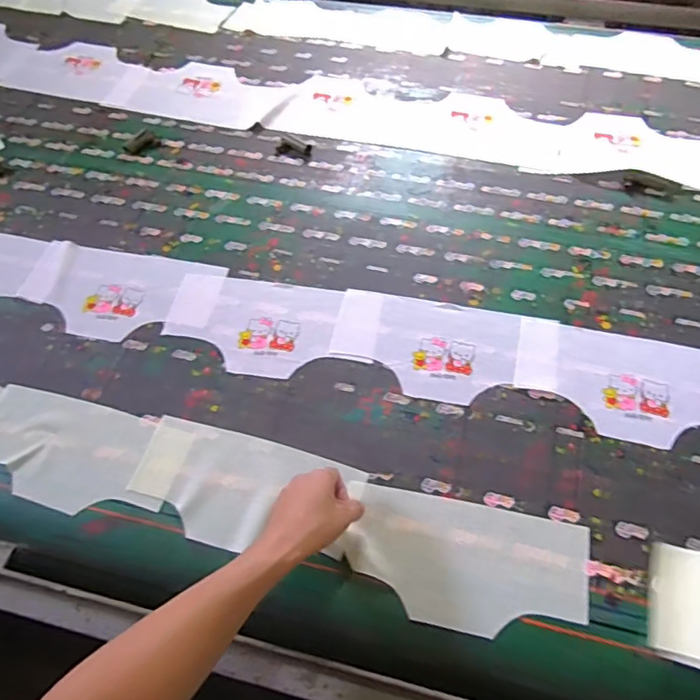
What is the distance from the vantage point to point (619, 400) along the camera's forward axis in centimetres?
68.0

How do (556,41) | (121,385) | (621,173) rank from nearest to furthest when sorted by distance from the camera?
(121,385) → (621,173) → (556,41)

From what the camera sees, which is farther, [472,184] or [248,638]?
[472,184]

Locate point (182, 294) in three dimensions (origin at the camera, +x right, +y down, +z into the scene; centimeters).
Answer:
(-25.2, -8.6, 82.3)

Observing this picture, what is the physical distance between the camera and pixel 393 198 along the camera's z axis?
890 mm

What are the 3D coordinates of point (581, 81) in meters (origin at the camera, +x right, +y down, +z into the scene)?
(0.455, -0.525, 1.001)

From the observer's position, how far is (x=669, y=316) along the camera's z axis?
28.97 inches

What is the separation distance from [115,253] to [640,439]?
816mm

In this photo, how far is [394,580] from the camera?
602 mm

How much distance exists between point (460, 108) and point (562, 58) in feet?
0.862

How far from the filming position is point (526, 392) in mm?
698

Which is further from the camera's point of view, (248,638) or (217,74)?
(217,74)

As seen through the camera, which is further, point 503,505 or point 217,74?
point 217,74

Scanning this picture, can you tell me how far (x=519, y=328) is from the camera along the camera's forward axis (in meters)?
0.740

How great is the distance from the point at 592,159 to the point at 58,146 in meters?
0.991

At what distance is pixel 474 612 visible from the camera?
1.902ft

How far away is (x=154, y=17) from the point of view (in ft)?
4.069

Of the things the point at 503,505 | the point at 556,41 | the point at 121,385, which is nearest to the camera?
the point at 503,505

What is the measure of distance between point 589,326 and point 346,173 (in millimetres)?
482

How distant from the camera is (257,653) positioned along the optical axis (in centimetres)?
57.6

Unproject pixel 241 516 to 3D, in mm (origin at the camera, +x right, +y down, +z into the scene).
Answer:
(-127, 199, 652)
